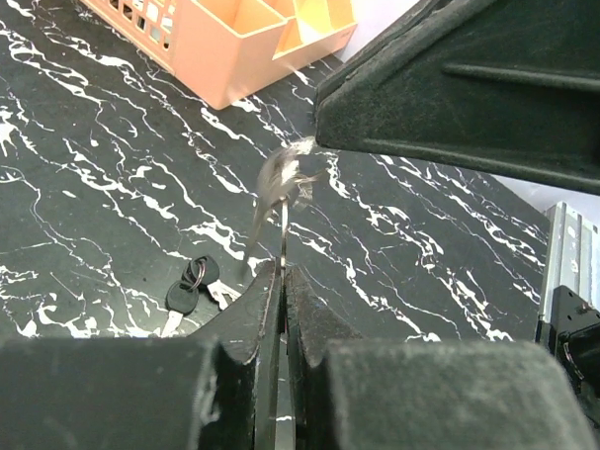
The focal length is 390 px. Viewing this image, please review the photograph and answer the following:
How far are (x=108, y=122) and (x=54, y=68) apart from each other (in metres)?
0.081

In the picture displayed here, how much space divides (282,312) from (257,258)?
218 mm

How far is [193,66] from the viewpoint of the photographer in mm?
400

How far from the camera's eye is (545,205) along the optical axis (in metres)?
0.616

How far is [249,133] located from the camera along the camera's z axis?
0.418 m

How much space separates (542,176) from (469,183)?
1.575 feet

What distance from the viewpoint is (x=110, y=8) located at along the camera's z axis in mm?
420

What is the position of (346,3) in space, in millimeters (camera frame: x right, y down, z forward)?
(71, -339, 592)

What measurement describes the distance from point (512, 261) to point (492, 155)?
43.5 centimetres

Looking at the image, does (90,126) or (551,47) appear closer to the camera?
(551,47)

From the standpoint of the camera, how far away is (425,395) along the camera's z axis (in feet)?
0.102

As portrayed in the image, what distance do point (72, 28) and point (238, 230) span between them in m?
0.294

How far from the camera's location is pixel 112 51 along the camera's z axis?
40.5 cm

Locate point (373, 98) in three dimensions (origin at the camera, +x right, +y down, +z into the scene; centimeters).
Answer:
(1.9, -3.2, 10.0)

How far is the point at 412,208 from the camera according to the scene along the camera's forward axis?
459 millimetres

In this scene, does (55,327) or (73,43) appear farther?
(73,43)

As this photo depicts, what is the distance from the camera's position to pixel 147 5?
1.290 ft

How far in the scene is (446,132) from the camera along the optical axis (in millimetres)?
103

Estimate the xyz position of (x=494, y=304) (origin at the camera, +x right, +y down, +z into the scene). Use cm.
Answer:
(20.9, 8.5, 42.0)

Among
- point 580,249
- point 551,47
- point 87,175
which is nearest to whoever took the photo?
point 551,47

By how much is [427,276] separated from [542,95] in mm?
327

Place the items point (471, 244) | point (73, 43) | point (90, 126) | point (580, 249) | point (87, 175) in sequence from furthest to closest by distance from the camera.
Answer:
point (580, 249) > point (471, 244) > point (73, 43) > point (90, 126) > point (87, 175)

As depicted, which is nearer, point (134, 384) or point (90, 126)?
point (134, 384)
